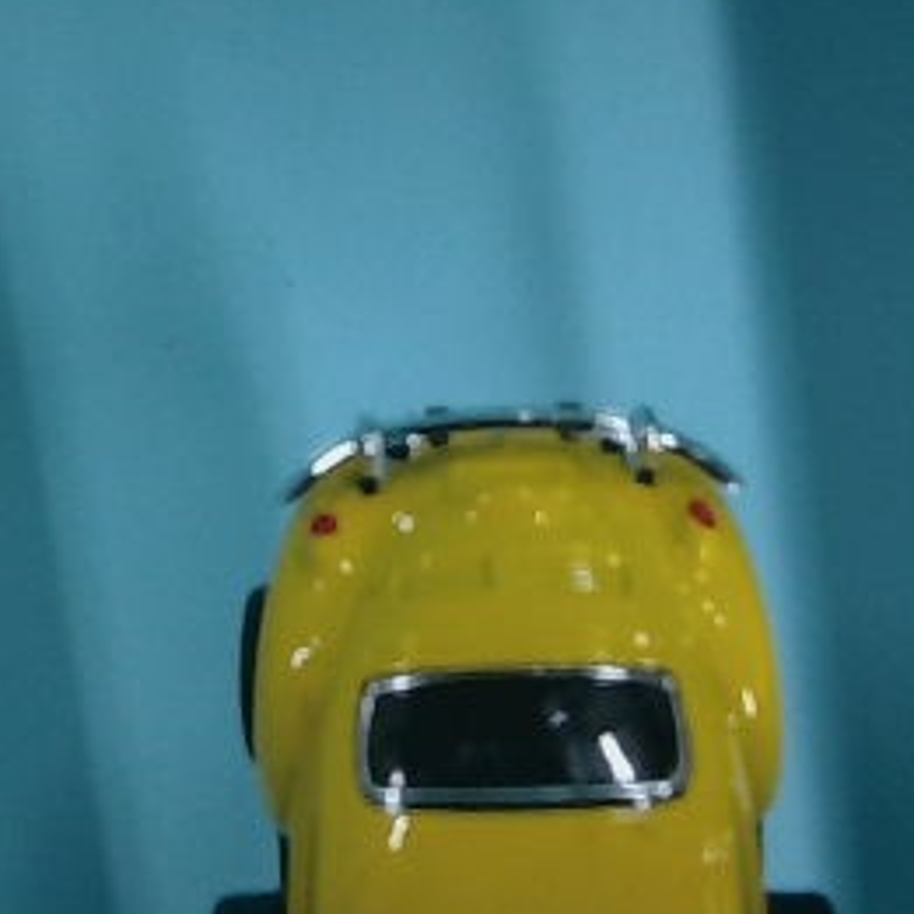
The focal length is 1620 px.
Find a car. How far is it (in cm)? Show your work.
Position in the image: (513, 688)
Endpoints: (274, 822), (761, 822)
Apparent span = 761 − 274 = 487 px
Actual span ≈ 4.1 cm
Depth = focal length × actual span / apparent span = 1620 × 4.1 / 487 = 13.6 cm
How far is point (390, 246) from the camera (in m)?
0.21
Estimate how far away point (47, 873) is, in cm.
21.7
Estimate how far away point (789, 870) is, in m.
0.22
